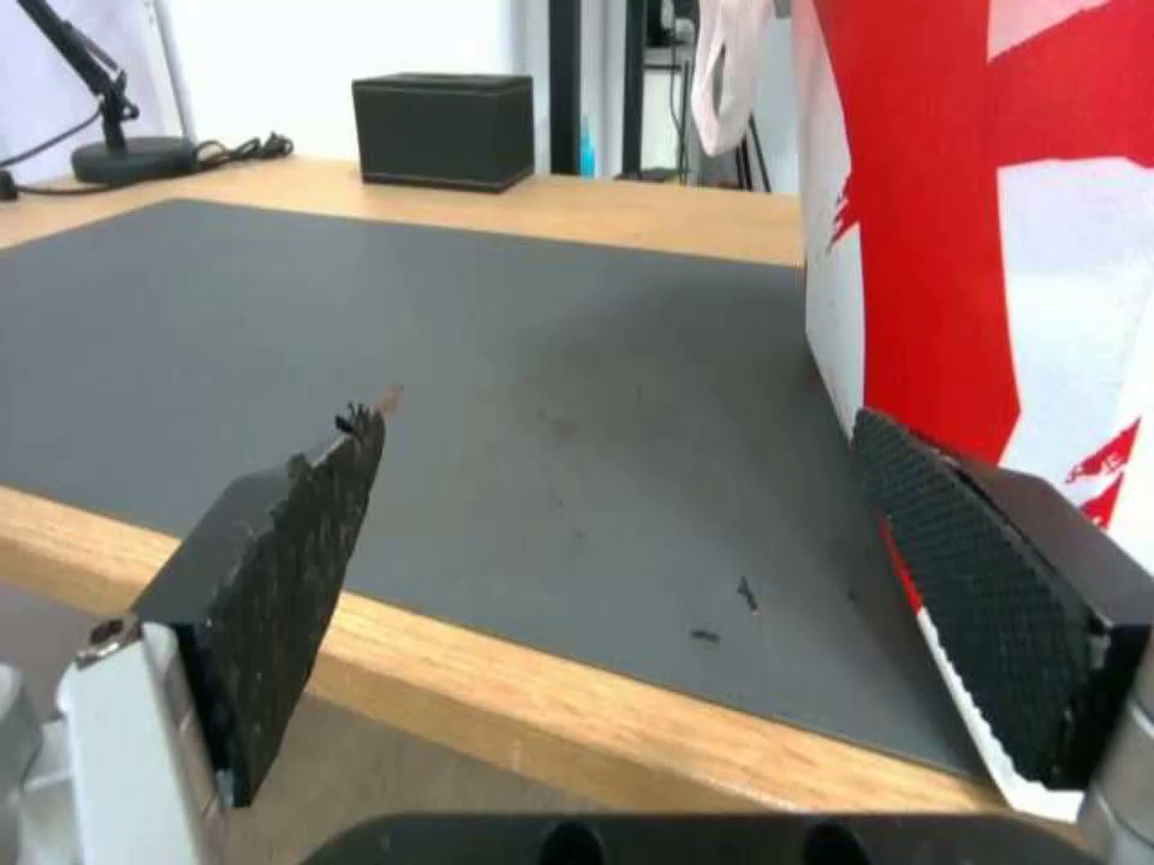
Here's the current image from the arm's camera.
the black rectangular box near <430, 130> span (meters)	0.225
